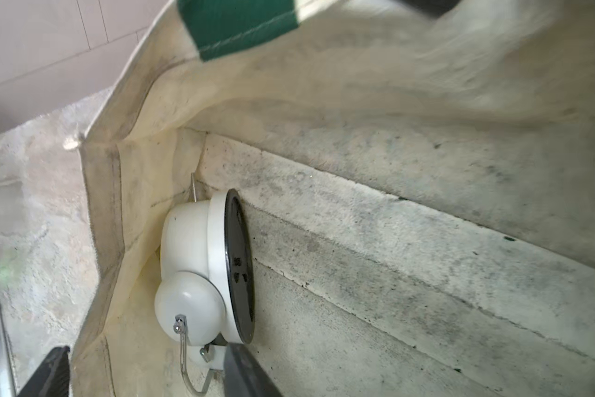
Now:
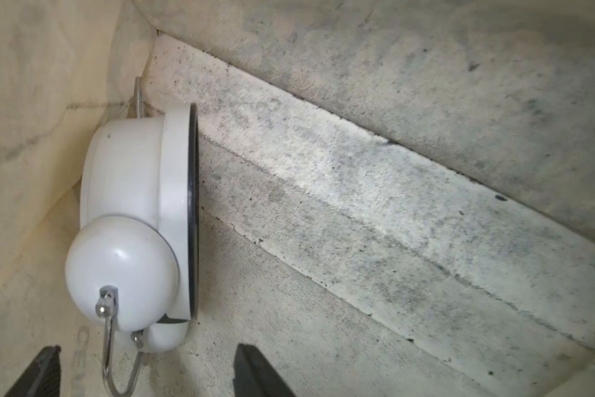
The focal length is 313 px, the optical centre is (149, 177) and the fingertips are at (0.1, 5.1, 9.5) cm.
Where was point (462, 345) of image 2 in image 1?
[508, 374]
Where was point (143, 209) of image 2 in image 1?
[199, 266]
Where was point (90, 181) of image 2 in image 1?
[165, 250]
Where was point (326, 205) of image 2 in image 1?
[354, 252]
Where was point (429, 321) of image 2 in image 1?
[470, 351]
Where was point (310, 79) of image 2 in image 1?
[323, 158]
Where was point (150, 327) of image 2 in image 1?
[214, 347]
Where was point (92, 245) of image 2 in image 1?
[169, 290]
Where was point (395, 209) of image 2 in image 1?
[414, 252]
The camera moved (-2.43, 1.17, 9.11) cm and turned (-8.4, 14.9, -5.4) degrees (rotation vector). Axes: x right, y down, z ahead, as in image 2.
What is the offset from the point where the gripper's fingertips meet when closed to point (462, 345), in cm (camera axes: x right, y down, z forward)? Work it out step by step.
In image 1: (508, 374)
Lens distortion: small
Corrected for the turn = (508, 374) rotated by (8.4, -14.9, 5.4) degrees = (332, 305)
Disparity in x = 332 - 462 = -130 px
Pixels from centre = 332 - 149 = 183 px
Depth = (focal length · move right - pixels from centre · move ahead) / disparity = (313 · (-2.43) - 183 · 9.11) / (-130) = (-760.59 - 1667.13) / (-130) = -2427.72 / (-130) = 18.7 cm
Right of the camera ≈ 18.8 cm
Down from the camera ≈ 9.3 cm
From the fingertips = (right, down, depth) - fingertips = (18.8, 9.3, 18.7) - (0.1, 5.1, 9.5) = (18.7, 4.2, 9.2) cm
Between the fingers? no
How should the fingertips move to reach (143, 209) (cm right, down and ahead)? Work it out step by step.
In image 1: (199, 266)
Lens distortion: small
Corrected for the turn = (199, 266) rotated by (8.4, -14.9, 5.4) degrees = (111, 218)
Disparity in x = 111 - 143 = -32 px
Pixels from centre = 111 - 149 = -38 px
Depth = (focal length · move right - pixels from centre · move ahead) / disparity = (313 · (-2.43) - (-38) · 9.11) / (-32) = (-760.59 - (-346.18)) / (-32) = -414.41 / (-32) = 13.0 cm
Right of the camera = (x - centre x) · depth / focal length = (143 - 149) · 13.0 / 313 = -0.2 cm
Down from the camera = (y - centre y) · depth / focal length = (209 - 177) · 13.0 / 313 = 1.3 cm
From the fingertips = (right, down, depth) - fingertips = (-0.2, 1.3, 13.0) - (0.1, 5.1, 9.5) = (-0.3, -3.8, 3.5) cm
Between the fingers? no
